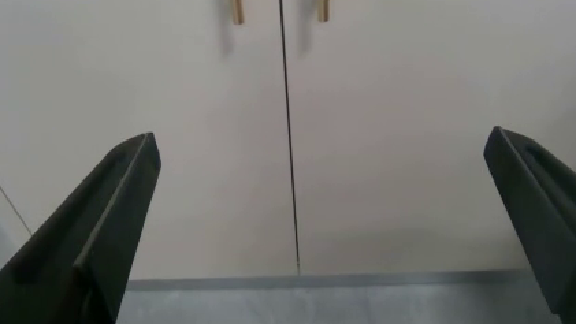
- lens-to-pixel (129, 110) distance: 466 millimeters
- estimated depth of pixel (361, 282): 769 millimeters
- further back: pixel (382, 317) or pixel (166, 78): Pixel (382, 317)
